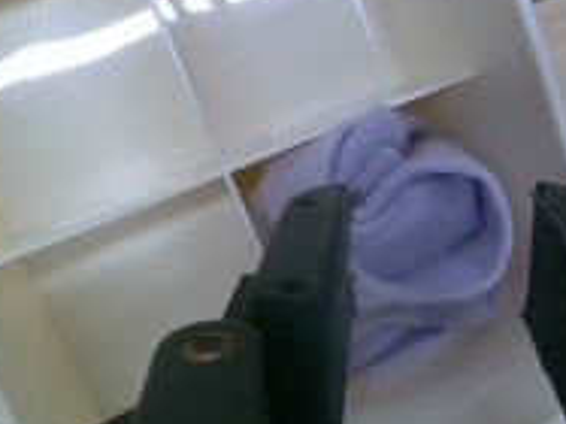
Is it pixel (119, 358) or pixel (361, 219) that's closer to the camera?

pixel (361, 219)

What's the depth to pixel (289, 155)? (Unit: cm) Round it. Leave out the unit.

13

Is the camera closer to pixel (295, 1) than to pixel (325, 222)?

no

